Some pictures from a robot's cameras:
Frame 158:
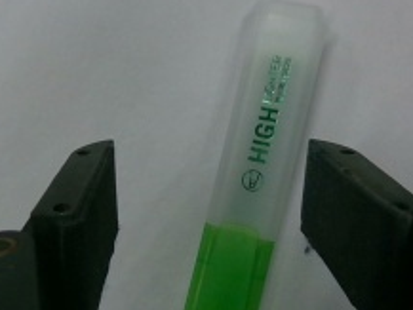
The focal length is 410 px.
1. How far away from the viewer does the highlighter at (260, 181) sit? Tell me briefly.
Roughly 5.6 inches.
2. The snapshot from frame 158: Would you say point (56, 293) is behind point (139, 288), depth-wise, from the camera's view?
Nope.
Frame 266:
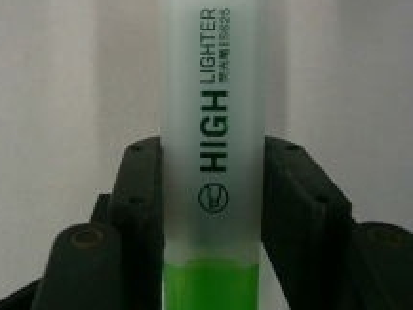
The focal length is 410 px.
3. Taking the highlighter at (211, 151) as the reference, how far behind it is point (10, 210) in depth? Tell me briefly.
By about 2.4 inches.
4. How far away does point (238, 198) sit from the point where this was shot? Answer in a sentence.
It's about 3.4 inches away.
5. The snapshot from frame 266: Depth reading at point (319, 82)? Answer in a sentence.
Its depth is about 5.6 inches.
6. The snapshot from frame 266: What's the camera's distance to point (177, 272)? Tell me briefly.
3.5 inches, roughly.
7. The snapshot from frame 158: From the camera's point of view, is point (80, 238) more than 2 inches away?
Yep.
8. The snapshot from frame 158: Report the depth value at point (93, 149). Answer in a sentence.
That's 3.8 inches.
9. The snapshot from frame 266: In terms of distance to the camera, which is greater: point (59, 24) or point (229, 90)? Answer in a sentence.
It would be point (59, 24).
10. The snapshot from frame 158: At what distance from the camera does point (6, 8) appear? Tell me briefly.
6.9 inches, roughly.
